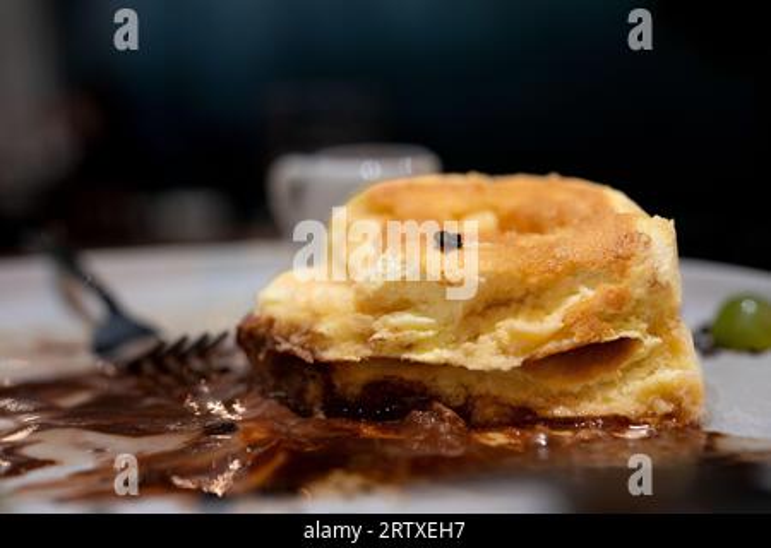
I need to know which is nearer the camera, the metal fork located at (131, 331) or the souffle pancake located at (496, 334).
The souffle pancake

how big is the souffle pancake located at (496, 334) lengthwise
Approx. 99mm

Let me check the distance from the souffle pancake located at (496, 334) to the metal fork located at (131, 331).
Approx. 126mm

